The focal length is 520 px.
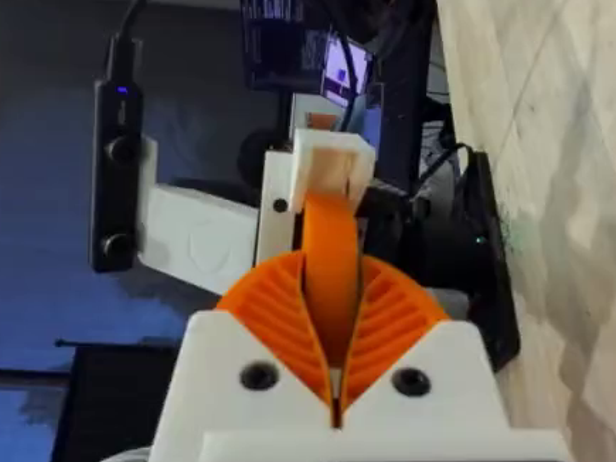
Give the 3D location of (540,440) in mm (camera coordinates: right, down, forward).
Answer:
(49, 45, 109)

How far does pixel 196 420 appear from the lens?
0.407 ft

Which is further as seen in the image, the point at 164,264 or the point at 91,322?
the point at 91,322

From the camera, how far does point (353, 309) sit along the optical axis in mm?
174

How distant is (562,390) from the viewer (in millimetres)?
316

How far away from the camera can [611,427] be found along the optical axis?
269mm

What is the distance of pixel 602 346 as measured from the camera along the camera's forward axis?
0.923 feet

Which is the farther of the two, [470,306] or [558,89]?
[470,306]

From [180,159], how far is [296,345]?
2112mm

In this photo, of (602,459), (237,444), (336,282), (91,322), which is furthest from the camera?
(91,322)

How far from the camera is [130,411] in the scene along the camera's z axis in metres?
1.559

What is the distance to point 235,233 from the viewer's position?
0.303 m

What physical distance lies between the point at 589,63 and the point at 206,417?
1.039 ft

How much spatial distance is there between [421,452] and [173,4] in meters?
2.469

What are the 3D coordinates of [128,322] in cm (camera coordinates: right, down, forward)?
(-69.3, 35.3, 202.2)

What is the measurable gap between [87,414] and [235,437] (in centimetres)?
165.7

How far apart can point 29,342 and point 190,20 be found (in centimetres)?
146.7

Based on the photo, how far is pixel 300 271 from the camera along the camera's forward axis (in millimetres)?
177

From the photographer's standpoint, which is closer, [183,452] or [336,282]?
[183,452]

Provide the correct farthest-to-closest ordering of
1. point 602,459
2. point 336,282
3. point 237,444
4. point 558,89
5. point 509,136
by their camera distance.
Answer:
1. point 509,136
2. point 558,89
3. point 602,459
4. point 336,282
5. point 237,444

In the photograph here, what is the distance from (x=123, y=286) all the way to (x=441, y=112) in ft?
5.286

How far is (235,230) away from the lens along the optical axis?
0.303 metres

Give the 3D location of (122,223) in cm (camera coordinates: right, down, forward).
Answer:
(-11.4, -0.5, 32.3)
